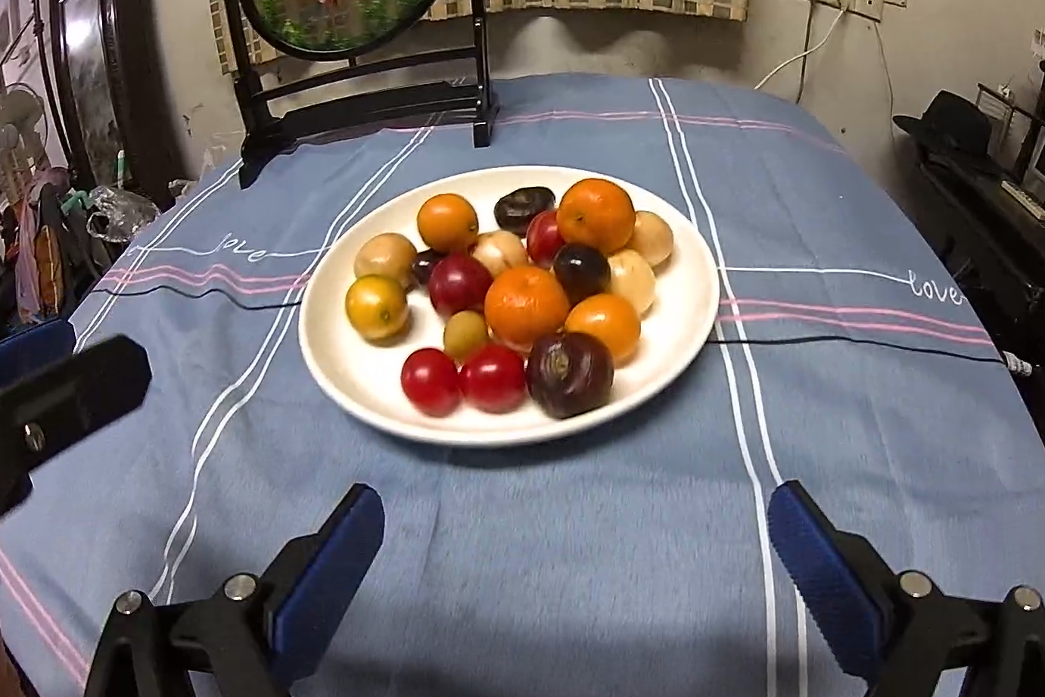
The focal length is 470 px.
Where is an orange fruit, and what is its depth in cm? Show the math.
Pixel: (595, 214)
Opposite edges: (560, 203), (634, 225)
Apparent span = sqrt((634 - 560)^2 + (225 - 203)^2) = 77 px
Physical span: about 4.3 cm
Depth = focal length * physical span / apparent span = 470 * 4.3 / 77 = 26.2 cm
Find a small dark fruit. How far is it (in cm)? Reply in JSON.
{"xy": [519, 207], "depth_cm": 32.1}
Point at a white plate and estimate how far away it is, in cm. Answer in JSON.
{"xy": [359, 374], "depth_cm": 23.8}
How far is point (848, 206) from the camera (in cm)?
36.3
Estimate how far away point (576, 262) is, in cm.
23.8
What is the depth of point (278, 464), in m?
0.209
